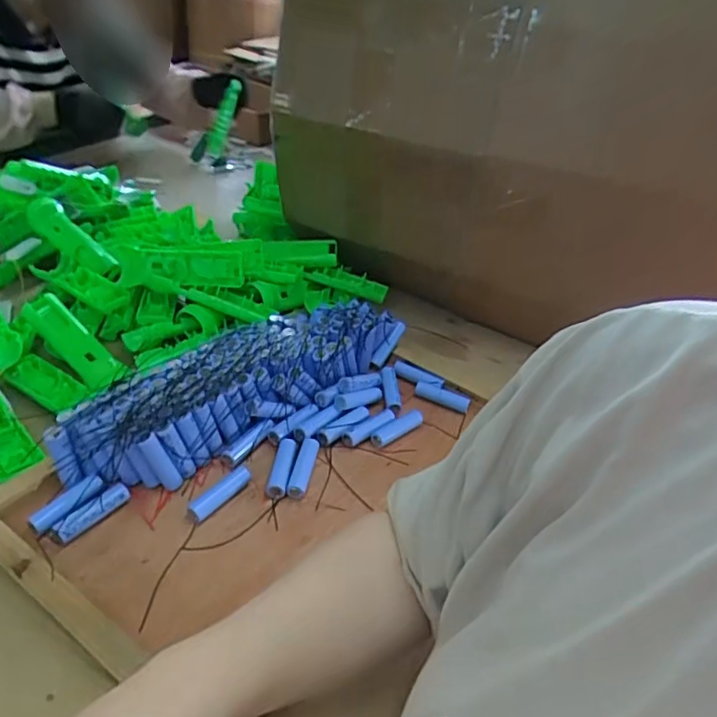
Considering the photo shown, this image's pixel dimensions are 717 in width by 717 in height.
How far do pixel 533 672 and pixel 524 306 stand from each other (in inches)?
24.28

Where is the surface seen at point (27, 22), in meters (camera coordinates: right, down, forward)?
(-0.651, -0.662, 1.149)

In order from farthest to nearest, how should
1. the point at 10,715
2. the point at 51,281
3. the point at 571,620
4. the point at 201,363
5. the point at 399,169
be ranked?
the point at 51,281 > the point at 399,169 > the point at 201,363 > the point at 10,715 > the point at 571,620

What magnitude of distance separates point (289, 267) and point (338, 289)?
7.4 centimetres

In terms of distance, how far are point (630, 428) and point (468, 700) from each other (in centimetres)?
14.0

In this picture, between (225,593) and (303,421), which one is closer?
(225,593)

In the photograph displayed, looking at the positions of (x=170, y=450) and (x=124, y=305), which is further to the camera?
(x=124, y=305)

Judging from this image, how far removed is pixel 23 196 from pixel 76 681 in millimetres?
708

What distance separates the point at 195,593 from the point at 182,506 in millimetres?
91

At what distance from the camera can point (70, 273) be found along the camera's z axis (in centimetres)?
76.3

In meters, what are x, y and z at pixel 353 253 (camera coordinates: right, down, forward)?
(-0.007, -0.149, 0.828)

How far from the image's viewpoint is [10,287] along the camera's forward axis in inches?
30.48

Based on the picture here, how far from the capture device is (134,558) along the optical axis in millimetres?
492

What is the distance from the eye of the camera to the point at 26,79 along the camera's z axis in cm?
118.3

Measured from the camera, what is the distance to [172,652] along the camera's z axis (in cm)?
31.2

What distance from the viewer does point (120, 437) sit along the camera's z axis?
1.678 ft

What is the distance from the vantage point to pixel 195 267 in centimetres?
70.6

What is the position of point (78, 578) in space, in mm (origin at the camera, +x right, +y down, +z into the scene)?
(-224, 176, 467)

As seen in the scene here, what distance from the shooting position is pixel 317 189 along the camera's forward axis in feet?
2.531

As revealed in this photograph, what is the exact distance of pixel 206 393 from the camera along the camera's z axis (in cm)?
56.5

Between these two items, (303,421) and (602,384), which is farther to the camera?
(303,421)

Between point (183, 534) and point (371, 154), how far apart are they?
17.62 inches

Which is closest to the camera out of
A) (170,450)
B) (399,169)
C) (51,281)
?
(170,450)
